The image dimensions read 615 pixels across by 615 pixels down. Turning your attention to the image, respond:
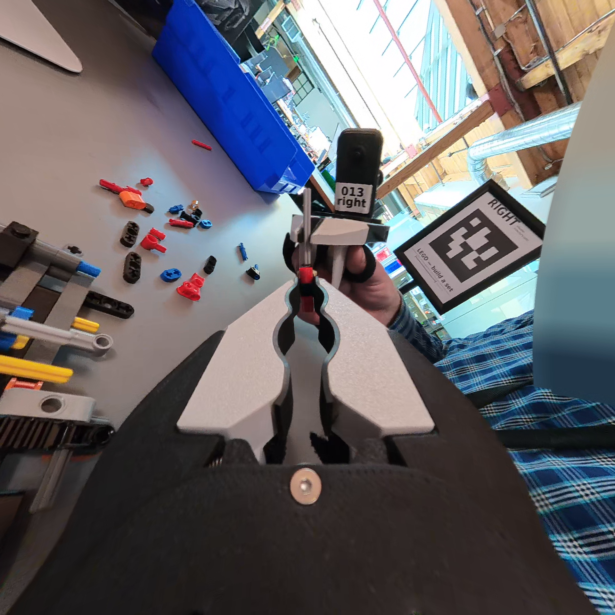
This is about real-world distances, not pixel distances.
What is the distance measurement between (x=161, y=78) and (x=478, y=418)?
57.7cm

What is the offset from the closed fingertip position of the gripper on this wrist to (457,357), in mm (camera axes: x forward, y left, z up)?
(163, -183, -77)

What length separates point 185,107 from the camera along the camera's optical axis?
1.368ft

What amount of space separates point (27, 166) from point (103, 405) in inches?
5.56

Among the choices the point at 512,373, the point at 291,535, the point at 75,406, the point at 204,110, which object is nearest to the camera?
the point at 291,535

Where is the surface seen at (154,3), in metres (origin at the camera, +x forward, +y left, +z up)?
(0.450, 0.267, 0.531)

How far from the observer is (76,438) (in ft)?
0.274

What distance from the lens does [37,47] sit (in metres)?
0.198

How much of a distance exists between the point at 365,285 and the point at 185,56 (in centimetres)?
47.7

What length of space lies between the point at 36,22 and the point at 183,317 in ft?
0.939

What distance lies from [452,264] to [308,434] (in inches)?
27.20

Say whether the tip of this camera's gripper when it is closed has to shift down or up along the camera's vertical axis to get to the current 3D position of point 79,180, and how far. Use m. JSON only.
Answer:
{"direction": "up", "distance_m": 0.066}

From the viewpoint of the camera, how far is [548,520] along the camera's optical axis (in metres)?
0.147

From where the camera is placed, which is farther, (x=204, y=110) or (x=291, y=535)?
(x=204, y=110)

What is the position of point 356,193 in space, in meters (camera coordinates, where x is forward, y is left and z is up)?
(0.278, -0.052, 0.122)

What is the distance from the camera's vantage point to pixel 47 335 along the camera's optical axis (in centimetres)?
8.0

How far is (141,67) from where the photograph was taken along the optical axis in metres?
0.357

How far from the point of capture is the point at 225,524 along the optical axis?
4.4 cm

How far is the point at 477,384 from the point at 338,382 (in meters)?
0.246

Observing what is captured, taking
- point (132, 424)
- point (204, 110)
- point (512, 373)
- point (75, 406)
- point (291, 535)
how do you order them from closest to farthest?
point (291, 535) < point (132, 424) < point (75, 406) < point (512, 373) < point (204, 110)

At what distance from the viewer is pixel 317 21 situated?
15.156 ft

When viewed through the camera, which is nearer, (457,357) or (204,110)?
(457,357)

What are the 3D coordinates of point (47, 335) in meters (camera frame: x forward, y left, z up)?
(0.080, 0.081, -0.009)

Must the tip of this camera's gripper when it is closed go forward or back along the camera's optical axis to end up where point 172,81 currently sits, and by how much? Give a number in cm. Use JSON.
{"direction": "forward", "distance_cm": 27.8}

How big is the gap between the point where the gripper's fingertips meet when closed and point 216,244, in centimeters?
15.1

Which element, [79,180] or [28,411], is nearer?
[28,411]

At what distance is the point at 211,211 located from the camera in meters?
0.291
